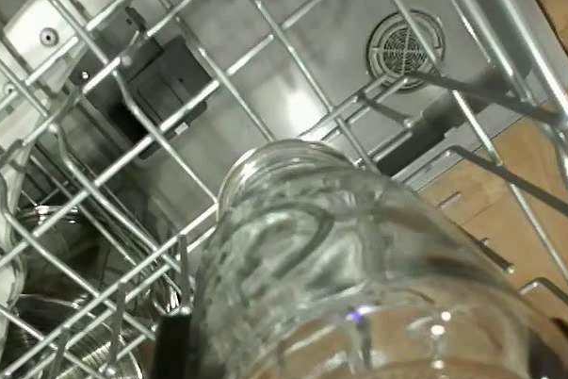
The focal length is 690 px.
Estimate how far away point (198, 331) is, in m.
0.153
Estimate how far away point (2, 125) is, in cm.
36.7
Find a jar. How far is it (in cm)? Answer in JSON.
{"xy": [383, 366], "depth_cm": 12.6}
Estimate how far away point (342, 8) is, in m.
0.715
